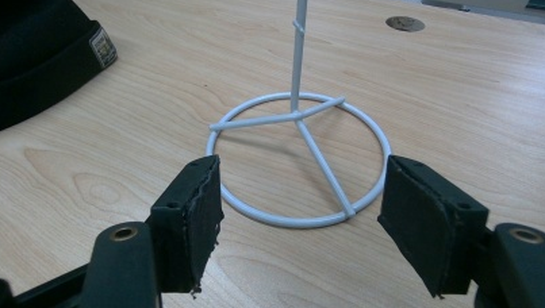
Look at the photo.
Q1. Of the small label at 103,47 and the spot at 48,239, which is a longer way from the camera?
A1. the small label at 103,47

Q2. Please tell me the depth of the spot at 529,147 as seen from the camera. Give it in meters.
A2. 0.220 m

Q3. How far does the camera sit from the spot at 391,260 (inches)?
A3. 6.3 in

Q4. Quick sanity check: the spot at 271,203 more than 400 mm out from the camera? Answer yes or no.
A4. no

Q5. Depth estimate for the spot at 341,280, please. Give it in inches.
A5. 6.1 in

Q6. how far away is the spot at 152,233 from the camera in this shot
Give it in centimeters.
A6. 6.8 cm

